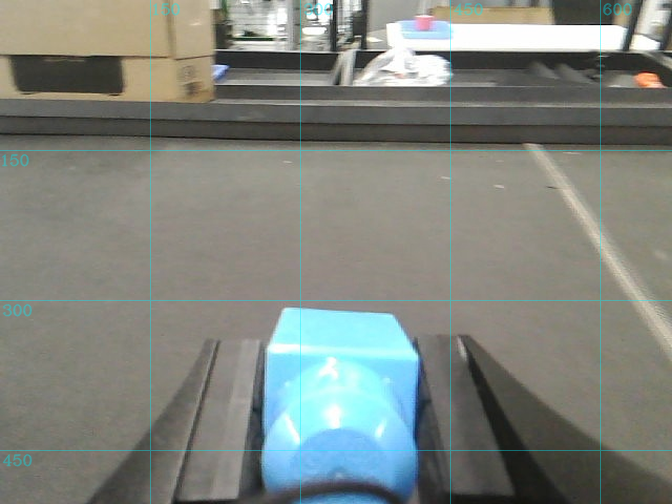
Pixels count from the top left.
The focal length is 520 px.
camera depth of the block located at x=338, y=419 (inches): 3.5
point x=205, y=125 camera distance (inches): 43.8
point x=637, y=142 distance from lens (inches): 43.1
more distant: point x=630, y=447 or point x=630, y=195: point x=630, y=195
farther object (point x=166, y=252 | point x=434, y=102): point x=434, y=102
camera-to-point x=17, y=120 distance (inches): 44.9
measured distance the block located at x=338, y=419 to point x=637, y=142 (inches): 47.7
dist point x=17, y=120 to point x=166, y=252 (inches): 26.5
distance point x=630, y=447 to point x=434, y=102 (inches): 35.1
